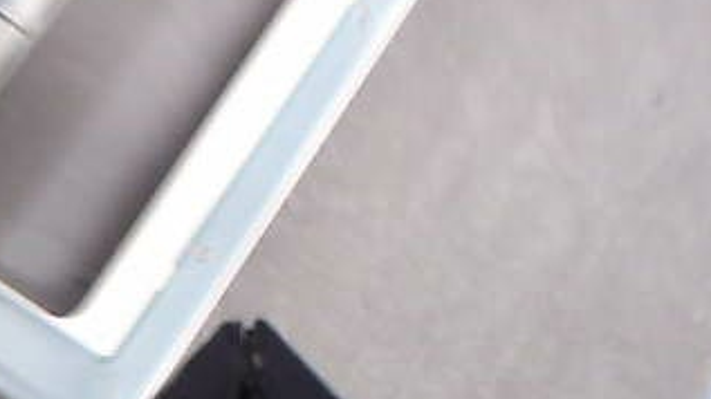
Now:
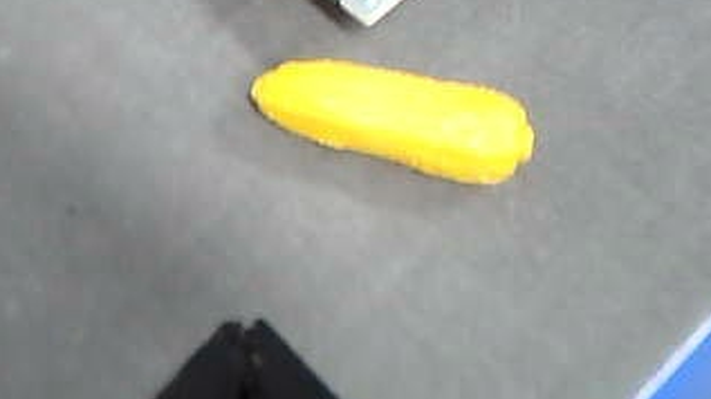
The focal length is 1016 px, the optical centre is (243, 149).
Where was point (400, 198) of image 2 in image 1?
out of view
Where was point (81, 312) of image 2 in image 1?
out of view
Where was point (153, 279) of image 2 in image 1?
out of view
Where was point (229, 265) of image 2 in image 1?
out of view
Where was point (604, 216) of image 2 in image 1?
out of view
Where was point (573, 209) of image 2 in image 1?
out of view
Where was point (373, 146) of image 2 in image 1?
out of view
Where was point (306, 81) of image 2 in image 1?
out of view
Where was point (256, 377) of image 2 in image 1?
on the gripper
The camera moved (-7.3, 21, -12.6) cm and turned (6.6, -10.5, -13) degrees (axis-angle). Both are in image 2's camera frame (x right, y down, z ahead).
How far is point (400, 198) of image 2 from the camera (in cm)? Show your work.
In image 1: out of view, so can't triangulate
Depth ≈ 49.4 cm
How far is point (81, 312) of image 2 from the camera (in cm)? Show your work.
In image 1: out of view, so can't triangulate
Depth ≈ 48.9 cm
